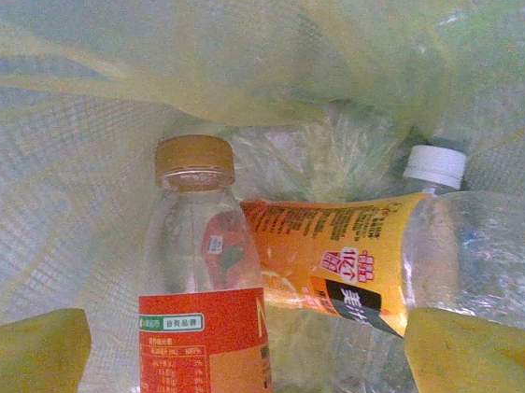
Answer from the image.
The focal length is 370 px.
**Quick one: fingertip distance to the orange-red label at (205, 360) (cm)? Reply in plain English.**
5.7 cm in a straight line.

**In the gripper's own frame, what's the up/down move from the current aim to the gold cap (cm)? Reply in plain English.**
Should be 1.3 cm up.

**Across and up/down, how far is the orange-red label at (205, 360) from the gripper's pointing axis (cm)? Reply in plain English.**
Move the gripper 1.5 cm left and 4.7 cm down.

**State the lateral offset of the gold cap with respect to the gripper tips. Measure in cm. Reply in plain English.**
Around 2.3 cm left.

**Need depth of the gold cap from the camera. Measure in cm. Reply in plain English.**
Close to 16.9 cm.

